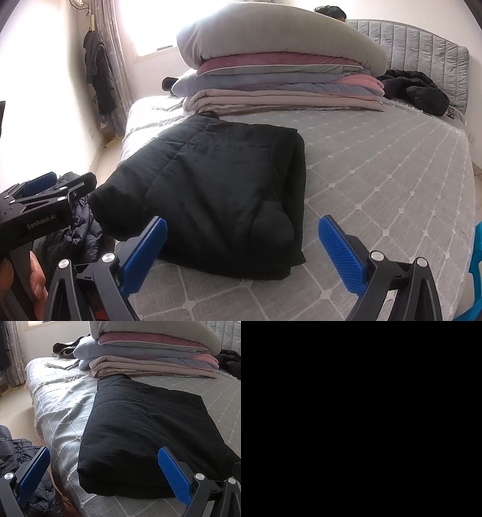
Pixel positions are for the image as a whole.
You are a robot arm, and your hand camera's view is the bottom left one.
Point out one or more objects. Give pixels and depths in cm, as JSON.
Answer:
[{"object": "black quilted jacket", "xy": [148, 433], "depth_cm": 20.1}, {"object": "grey bed", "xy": [65, 407], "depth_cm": 40.1}]

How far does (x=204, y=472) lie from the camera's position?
0.173 meters

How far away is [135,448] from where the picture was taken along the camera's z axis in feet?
0.573

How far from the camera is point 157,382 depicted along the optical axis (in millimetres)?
621

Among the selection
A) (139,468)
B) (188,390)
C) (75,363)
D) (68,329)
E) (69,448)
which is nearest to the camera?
(139,468)

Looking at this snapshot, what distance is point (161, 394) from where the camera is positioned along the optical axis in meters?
0.341

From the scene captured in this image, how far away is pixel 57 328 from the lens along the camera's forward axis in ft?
5.692

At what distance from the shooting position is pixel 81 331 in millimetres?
2070

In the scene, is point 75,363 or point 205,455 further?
point 75,363

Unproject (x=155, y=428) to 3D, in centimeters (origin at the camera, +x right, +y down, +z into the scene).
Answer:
(6.1, 1.7, 22.6)

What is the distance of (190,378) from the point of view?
69.7cm

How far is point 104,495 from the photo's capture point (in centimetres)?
18.9

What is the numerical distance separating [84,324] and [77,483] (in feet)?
8.864

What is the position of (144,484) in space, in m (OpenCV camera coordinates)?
(0.036, 0.093, 0.172)

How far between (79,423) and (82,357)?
439 millimetres

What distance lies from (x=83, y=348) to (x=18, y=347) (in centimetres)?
163.9

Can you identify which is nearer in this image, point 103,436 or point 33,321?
point 103,436

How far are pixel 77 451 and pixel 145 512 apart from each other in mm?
186
